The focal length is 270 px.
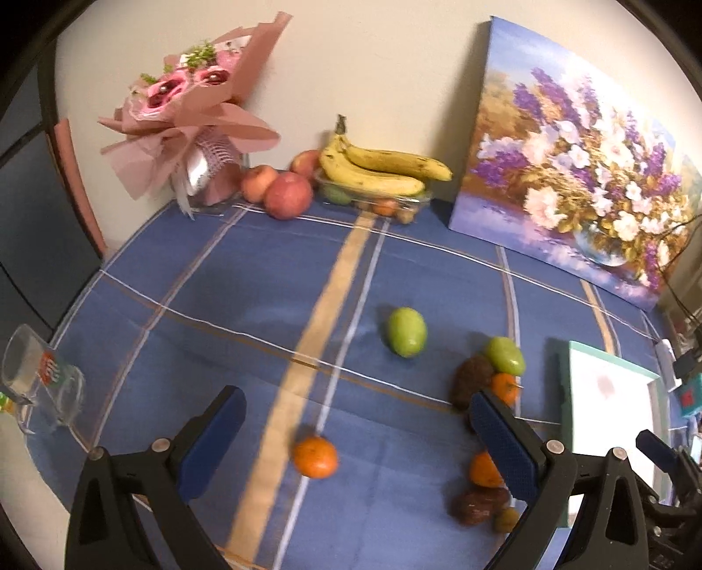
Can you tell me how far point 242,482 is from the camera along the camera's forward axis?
18.1cm

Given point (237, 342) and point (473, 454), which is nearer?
point (473, 454)

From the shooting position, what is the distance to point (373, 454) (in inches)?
8.23

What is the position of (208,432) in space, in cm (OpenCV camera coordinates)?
(-4.8, 4.1, 7.3)

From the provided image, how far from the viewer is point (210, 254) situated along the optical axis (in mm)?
342

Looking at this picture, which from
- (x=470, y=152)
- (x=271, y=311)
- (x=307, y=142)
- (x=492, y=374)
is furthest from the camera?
(x=307, y=142)

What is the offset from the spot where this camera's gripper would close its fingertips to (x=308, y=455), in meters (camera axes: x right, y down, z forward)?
(-0.036, 0.078, 0.053)

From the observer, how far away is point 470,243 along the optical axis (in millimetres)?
397

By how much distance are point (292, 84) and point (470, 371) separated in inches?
21.06

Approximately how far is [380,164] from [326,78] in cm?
19.9

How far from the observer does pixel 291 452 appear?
20.4 centimetres

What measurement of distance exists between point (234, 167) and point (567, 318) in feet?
1.91

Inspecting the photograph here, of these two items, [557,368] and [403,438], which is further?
[557,368]

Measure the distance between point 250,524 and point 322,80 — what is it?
61.1cm

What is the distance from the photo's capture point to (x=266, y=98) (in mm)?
381

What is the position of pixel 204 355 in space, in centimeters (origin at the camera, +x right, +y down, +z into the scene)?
(-15.9, 4.9, 25.0)

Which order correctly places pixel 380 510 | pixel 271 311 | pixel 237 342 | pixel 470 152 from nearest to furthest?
pixel 380 510 → pixel 237 342 → pixel 271 311 → pixel 470 152

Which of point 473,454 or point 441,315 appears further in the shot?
point 441,315

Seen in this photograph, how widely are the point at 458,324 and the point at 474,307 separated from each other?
0.125ft

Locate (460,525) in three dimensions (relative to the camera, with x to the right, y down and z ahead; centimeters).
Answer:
(9.4, 19.3, 16.7)

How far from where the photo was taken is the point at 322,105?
381 mm

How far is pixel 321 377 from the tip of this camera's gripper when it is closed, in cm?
12.7

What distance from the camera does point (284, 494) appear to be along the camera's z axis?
0.18 m

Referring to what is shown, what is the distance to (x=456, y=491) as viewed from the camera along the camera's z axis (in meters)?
0.19

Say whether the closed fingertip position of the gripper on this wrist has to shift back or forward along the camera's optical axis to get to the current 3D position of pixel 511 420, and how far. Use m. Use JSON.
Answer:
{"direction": "back", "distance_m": 0.055}

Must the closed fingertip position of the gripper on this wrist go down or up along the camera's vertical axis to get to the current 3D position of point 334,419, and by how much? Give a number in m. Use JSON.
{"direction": "down", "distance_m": 0.064}

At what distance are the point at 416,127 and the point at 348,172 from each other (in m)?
0.16
